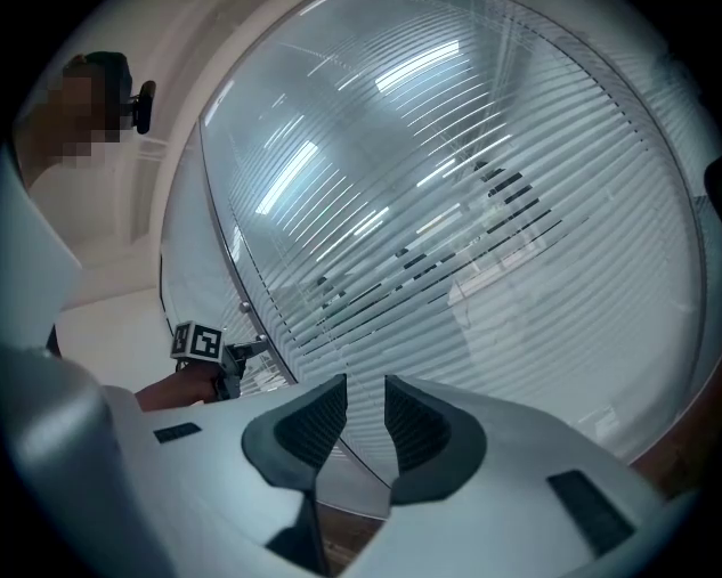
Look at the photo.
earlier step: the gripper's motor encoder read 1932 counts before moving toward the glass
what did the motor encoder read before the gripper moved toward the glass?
it read 1932 counts.
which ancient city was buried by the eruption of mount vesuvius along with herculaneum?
pompeii
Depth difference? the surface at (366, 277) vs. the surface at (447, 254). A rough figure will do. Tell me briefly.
Approximately 5 cm.
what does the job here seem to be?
probably adjusting the window blinds
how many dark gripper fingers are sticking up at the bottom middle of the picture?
there are two dark gripper fingers.
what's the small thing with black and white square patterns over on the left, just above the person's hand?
a cube with printed square markers
